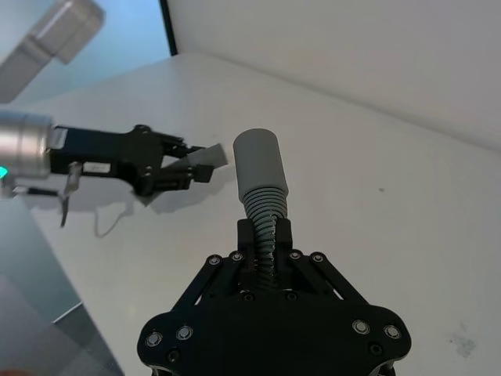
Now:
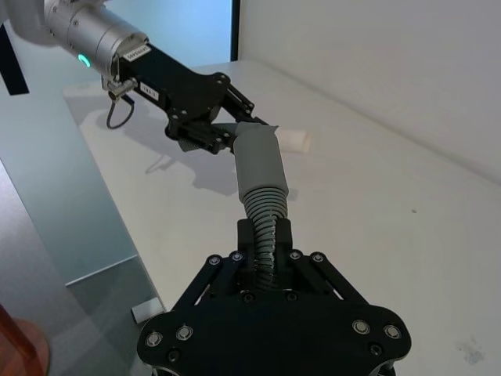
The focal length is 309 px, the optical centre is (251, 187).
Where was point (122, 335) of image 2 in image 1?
hidden
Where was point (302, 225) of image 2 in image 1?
hidden
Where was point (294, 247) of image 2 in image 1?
hidden
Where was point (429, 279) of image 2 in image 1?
[408, 265]
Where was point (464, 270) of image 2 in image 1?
[443, 247]
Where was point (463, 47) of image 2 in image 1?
out of view
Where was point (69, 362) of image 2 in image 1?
out of view
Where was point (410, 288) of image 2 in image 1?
[389, 281]
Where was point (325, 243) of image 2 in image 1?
hidden
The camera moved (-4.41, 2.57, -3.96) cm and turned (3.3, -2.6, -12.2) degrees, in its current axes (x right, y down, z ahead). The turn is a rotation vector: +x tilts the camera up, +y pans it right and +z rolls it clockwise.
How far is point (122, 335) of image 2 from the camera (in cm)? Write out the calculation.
Match in image 1: hidden, so can't triangulate
Estimated depth ≈ 113.0 cm
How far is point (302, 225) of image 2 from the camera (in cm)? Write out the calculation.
Match in image 1: hidden, so can't triangulate
Estimated depth ≈ 37.4 cm
